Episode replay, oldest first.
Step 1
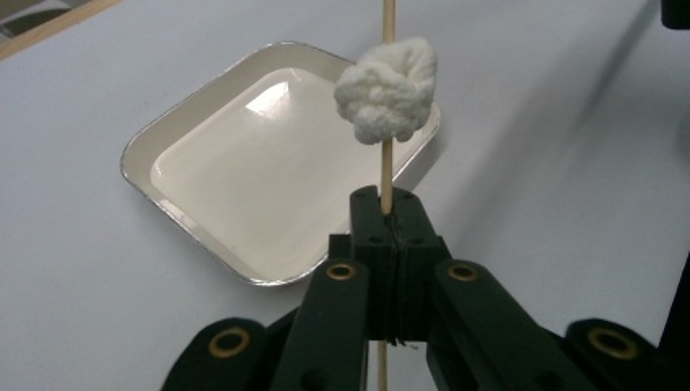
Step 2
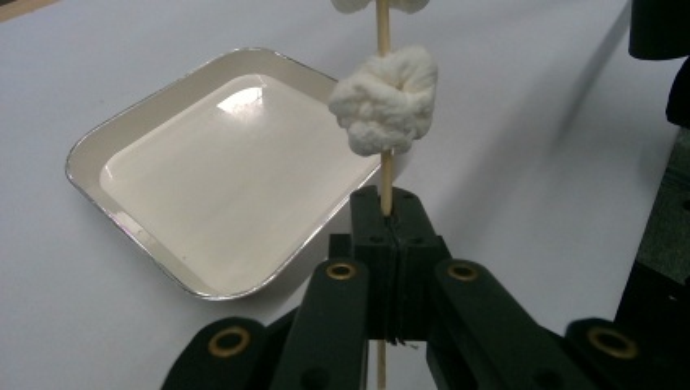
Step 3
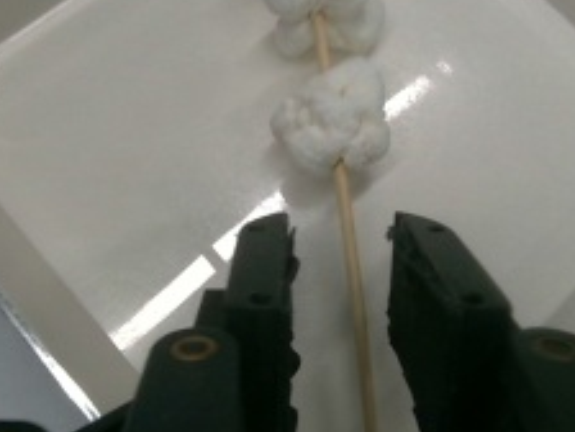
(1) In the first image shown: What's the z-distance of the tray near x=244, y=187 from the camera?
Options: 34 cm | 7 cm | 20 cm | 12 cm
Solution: 20 cm
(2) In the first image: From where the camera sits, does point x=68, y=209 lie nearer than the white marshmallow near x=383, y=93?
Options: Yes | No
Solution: No
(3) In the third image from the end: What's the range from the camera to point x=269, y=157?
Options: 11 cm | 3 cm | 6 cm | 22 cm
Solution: 22 cm
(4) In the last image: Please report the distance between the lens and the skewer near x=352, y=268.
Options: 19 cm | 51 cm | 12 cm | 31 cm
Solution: 12 cm
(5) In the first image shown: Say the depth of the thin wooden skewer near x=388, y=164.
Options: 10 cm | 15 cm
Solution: 10 cm
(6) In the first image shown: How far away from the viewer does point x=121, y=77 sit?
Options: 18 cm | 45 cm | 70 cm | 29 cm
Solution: 29 cm
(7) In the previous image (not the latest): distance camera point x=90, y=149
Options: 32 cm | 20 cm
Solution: 20 cm
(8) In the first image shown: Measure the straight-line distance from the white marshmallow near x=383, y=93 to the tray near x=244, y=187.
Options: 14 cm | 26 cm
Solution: 14 cm
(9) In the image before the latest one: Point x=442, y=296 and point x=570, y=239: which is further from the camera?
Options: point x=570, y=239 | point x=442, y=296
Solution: point x=570, y=239
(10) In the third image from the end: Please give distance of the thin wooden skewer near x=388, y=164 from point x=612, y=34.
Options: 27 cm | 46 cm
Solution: 27 cm
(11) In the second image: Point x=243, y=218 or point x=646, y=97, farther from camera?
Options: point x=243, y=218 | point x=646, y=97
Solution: point x=646, y=97
